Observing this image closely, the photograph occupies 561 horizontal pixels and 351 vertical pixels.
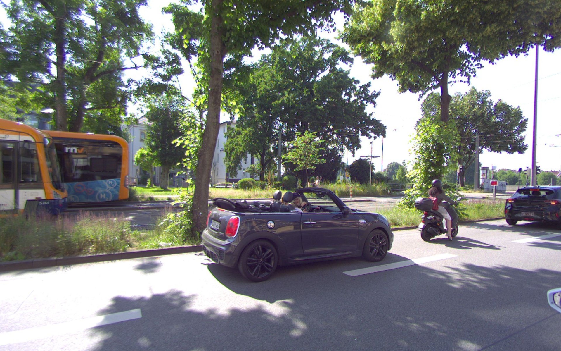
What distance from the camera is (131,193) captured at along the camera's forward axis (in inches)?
534

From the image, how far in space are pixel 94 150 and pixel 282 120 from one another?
108 ft

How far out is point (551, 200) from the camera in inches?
381

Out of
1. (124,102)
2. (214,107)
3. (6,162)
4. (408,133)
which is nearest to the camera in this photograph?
(214,107)

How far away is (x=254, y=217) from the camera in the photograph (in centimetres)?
435

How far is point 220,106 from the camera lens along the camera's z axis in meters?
7.35

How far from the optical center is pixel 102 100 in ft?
65.6

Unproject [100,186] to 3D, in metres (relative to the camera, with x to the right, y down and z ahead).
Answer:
(-8.34, 0.40, 13.22)

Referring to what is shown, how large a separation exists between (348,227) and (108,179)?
1245 cm

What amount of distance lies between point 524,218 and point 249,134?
1083 inches

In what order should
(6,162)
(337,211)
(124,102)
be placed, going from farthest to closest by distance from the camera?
1. (124,102)
2. (6,162)
3. (337,211)

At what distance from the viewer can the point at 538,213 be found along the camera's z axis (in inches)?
386

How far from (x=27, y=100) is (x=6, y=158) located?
44.0 feet

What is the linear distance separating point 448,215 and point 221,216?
652cm

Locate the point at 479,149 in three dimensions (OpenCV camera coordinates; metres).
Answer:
(27.51, -3.73, 40.27)

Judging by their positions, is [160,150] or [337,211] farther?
[160,150]

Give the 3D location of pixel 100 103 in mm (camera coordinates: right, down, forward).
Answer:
(-12549, -4919, 19799)

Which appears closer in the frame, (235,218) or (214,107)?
(235,218)

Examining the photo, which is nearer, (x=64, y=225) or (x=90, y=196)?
(x=64, y=225)

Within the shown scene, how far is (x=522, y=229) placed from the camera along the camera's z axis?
9.23 meters

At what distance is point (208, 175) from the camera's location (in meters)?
7.23

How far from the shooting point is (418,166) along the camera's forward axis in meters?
12.4

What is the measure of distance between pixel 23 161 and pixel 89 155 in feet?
7.93
